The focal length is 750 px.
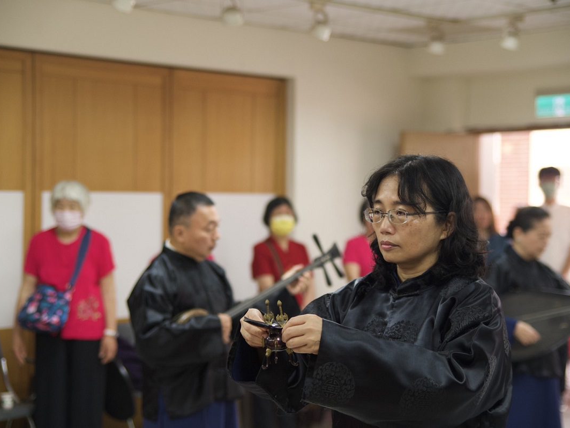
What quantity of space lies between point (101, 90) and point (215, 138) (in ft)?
3.57

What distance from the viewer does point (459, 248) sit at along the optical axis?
1913 mm

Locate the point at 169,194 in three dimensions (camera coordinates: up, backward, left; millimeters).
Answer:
(154, -6046, 938)

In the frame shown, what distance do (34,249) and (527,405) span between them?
3.06 meters

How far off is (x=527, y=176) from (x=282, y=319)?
10.2 metres

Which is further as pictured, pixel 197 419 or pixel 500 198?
pixel 500 198

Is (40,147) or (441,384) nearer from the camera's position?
(441,384)

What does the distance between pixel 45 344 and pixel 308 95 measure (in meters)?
3.31

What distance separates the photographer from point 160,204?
5980mm

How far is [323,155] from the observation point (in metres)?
6.85

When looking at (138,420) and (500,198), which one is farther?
(500,198)

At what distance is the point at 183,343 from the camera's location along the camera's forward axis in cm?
332

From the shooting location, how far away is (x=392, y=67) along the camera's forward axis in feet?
24.3

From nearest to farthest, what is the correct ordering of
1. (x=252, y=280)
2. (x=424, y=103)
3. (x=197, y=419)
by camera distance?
(x=197, y=419)
(x=252, y=280)
(x=424, y=103)

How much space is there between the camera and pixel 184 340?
130 inches

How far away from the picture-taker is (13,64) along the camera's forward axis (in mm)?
5252

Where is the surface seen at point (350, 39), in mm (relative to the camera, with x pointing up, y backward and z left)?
(1636, -7027, -613)

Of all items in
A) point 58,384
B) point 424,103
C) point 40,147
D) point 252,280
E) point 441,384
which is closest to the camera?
point 441,384

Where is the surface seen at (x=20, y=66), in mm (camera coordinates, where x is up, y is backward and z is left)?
(1037, -5283, 1869)

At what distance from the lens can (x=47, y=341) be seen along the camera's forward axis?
4573mm

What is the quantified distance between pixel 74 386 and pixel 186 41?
9.38 feet

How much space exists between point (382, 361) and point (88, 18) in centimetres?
445

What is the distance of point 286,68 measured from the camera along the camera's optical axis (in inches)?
260
